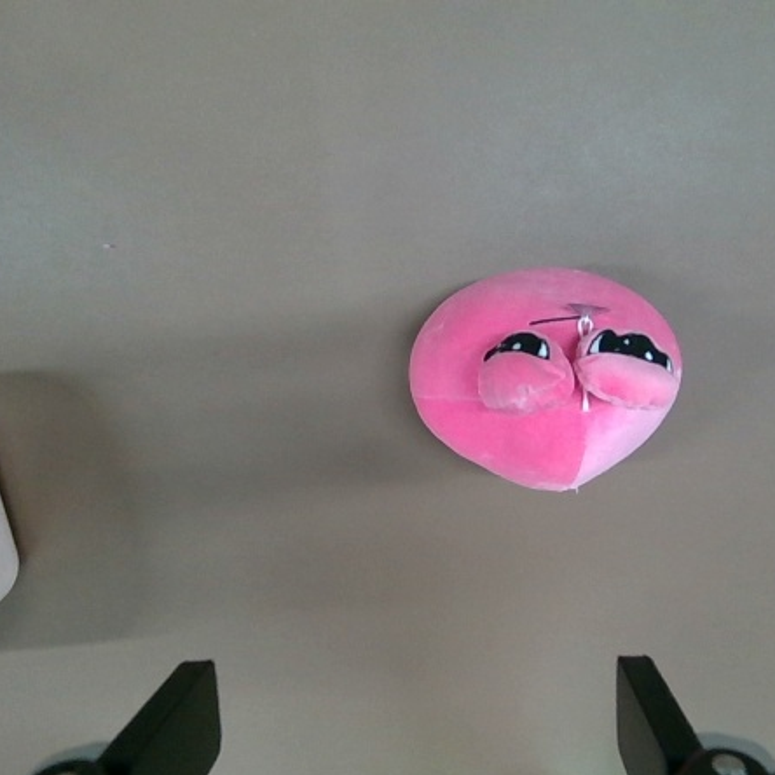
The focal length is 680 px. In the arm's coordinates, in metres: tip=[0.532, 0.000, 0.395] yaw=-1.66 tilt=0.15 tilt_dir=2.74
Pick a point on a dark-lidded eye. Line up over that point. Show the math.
Dark-lidded eye: pixel (608, 341)
Spot straight below the gripper: (461, 403)
Offset right in the picture ≈ 0.083 m
Offset up in the picture ≈ 0.046 m
Picture right, in the arm's axes = (cos(yaw), sin(yaw)) = (cos(-1.66), sin(-1.66)) = (-0.089, -0.996)
Picture up, in the arm's axes = (-sin(yaw), cos(yaw)) = (0.996, -0.089)
Move = offset right * picture right + offset up * picture up = 0.083 * (-0.089, -0.996) + 0.046 * (0.996, -0.089) = (0.038, -0.087) m
Goal = tip + move = (0.532, 0.000) + (0.038, -0.087) = (0.570, -0.087) m
Distance to move = sqrt(0.038^2 + (-0.087)^2) = 0.095 m
Lined up before moving (within 0.02 m)? 0.095 >= 0.02, so no
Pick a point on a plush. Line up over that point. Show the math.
Plush: pixel (547, 370)
Spot straight below the gripper: (461, 403)
Offset right in the picture ≈ 0.047 m
Offset up in the picture ≈ 0.034 m
Picture right, in the arm's axes = (cos(yaw), sin(yaw)) = (cos(-1.66), sin(-1.66)) = (-0.089, -0.996)
Picture up, in the arm's axes = (-sin(yaw), cos(yaw)) = (0.996, -0.089)
Move = offset right * picture right + offset up * picture up = 0.047 * (-0.089, -0.996) + 0.034 * (0.996, -0.089) = (0.030, -0.050) m
Goal = tip + move = (0.532, 0.000) + (0.030, -0.050) = (0.562, -0.050) m
Distance to move = sqrt(0.030^2 + (-0.050)^2) = 0.058 m
Lined up before moving (within 0.02 m)? 0.058 >= 0.02, so no
